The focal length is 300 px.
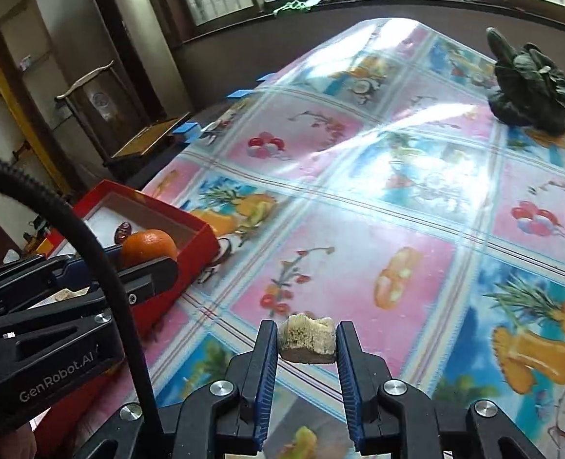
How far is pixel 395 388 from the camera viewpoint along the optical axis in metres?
0.07

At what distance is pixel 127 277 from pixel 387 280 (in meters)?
0.16

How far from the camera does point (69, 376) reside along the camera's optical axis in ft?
0.24

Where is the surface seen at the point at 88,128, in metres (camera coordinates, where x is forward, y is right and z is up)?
(1.370, -1.088, 0.585)

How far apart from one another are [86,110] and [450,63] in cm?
171.7

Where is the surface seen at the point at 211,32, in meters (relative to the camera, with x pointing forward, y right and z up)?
(1.492, -0.440, 1.186)

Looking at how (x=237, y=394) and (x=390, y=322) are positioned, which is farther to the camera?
(x=390, y=322)

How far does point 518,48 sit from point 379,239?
1.17m

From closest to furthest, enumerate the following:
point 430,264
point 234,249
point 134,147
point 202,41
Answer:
1. point 430,264
2. point 234,249
3. point 134,147
4. point 202,41

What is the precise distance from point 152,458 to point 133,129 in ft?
6.29

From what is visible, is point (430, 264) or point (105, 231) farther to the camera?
point (105, 231)

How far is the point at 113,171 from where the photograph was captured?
1.52m

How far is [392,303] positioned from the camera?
0.594ft

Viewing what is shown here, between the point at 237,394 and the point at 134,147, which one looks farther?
the point at 134,147

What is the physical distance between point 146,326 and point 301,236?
0.14m

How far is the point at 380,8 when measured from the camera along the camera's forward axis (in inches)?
37.35

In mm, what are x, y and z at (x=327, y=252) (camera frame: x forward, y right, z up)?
(226, 34, -18)

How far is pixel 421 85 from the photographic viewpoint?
0.36m

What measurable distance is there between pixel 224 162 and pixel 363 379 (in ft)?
1.04

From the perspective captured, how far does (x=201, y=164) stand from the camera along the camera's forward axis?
1.189 ft

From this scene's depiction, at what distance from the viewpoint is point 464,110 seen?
0.33 m

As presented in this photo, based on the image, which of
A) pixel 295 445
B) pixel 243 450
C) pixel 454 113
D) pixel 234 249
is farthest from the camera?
pixel 454 113

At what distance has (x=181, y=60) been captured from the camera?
174.8 centimetres
